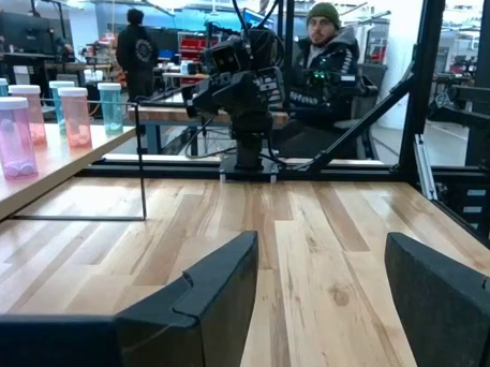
The camera depth at the pink bottle near (8, 108) is 26.2 centimeters.
Depth aside, aligning with the pink bottle near (8, 108) needs a move of 23.2 centimeters left and 2.3 centimeters up.
